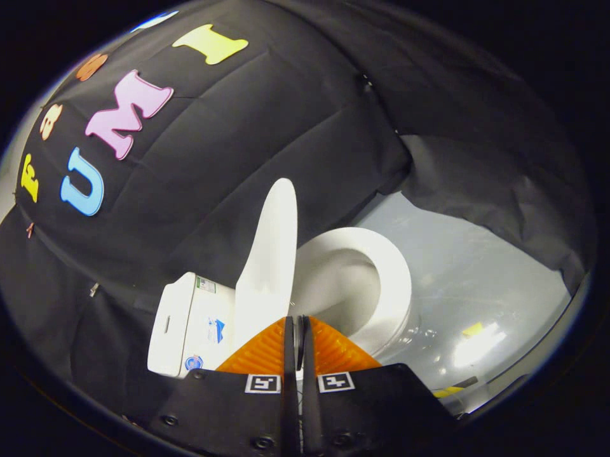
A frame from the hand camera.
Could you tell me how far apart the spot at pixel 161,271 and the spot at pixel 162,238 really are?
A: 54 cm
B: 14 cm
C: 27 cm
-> C
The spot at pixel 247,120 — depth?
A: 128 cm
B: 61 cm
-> B
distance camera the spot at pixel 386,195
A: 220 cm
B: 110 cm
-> B
